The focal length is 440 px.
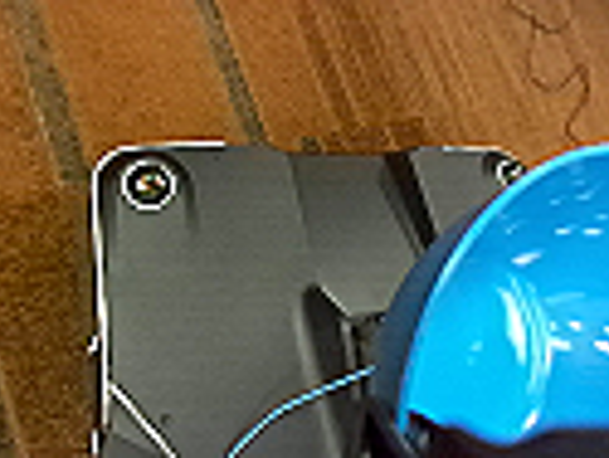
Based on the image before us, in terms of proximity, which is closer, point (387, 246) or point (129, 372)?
point (129, 372)

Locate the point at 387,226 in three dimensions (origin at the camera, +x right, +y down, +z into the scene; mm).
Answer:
(108, -3, 573)

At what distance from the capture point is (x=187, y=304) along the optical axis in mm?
472

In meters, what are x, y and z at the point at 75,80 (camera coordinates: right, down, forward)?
(-0.390, -0.254, 0.755)

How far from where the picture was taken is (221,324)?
0.47m

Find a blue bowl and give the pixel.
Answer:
[562,304]

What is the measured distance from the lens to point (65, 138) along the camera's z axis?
0.72 meters

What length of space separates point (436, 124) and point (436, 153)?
0.48m

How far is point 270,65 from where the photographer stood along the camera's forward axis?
933 mm

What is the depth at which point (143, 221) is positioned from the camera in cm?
48.7

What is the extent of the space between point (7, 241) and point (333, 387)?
52.5cm

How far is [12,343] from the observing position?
62.2 centimetres

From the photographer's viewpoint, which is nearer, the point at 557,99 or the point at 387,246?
the point at 387,246

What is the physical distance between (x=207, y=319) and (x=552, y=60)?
140.8cm

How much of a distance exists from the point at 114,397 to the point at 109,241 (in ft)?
0.52

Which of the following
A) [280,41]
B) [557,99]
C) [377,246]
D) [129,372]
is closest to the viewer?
[129,372]

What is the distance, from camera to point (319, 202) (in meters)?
0.54

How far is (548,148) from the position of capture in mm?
1258
